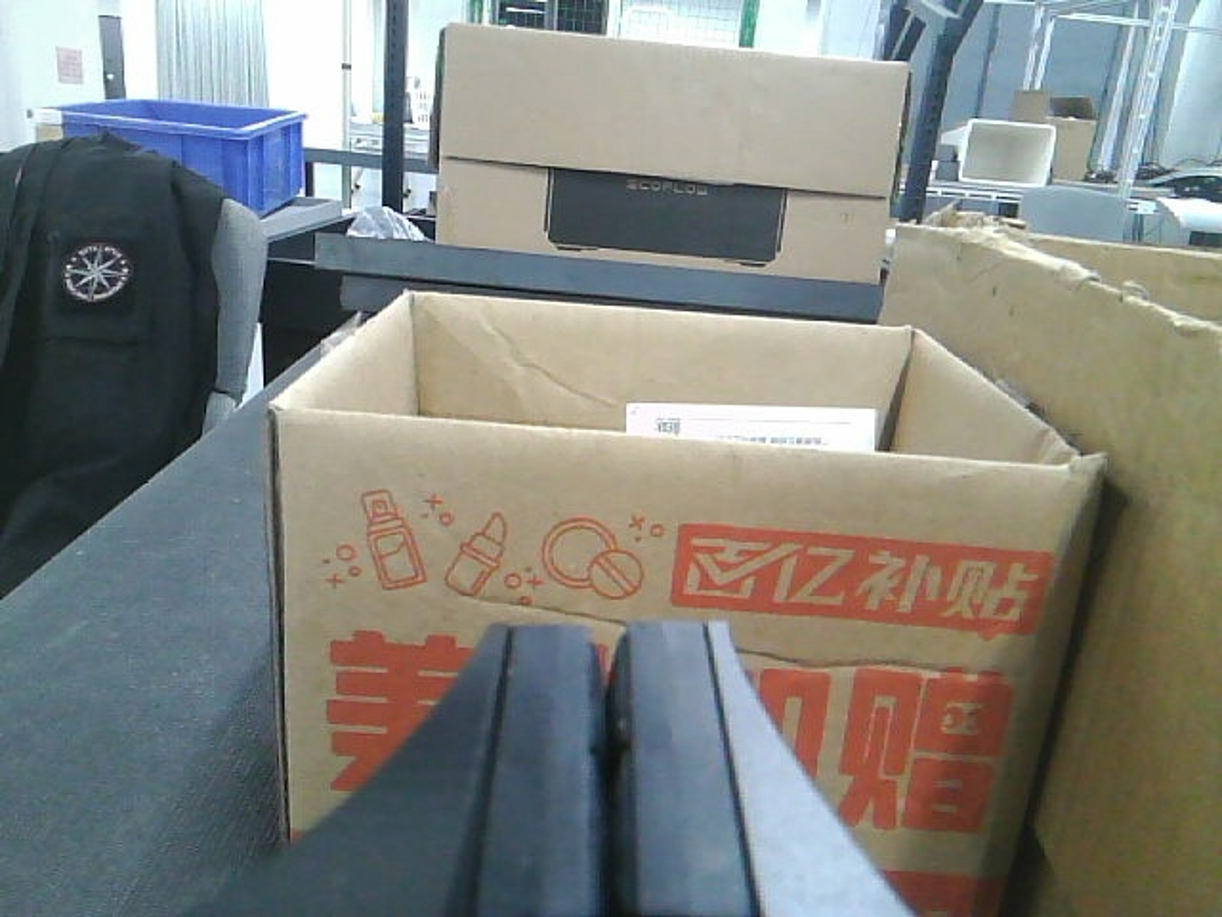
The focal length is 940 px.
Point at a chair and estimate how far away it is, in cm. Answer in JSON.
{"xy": [235, 302], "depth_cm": 117.2}
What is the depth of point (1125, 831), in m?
0.213
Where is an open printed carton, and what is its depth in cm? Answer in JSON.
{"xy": [669, 595], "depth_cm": 23.8}
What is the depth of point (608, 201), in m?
0.902
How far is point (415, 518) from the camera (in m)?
0.233
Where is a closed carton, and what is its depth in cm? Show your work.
Position in the image: (669, 161)
Edge pixels: (430, 132), (896, 175)
Apparent span = √((896 − 430)² + (175 − 132)²) = 468 px
Actual span ≈ 45.0 cm
Depth = focal length × actual span / apparent span = 940 × 45.0 / 468 = 90.4 cm
